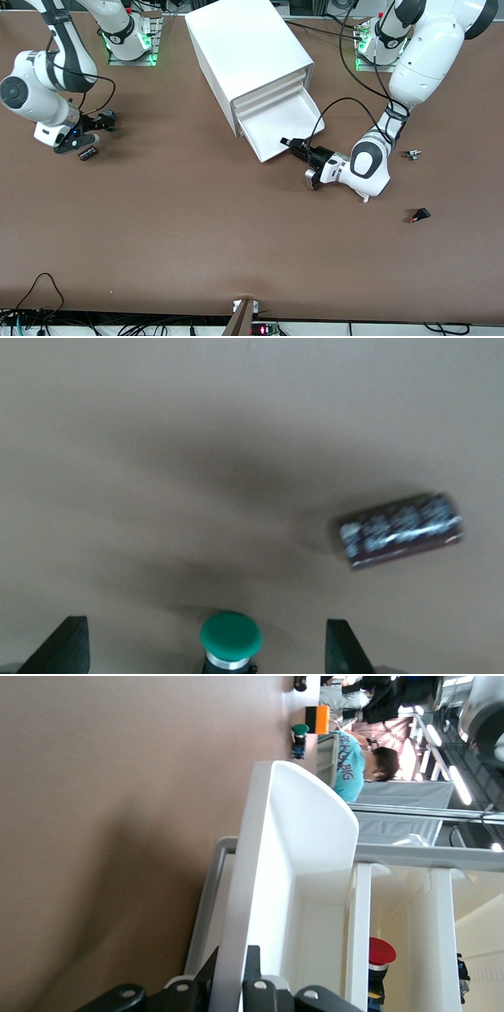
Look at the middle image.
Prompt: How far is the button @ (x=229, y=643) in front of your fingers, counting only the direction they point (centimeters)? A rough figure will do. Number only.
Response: 7

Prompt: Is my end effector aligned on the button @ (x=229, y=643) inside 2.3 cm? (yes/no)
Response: no

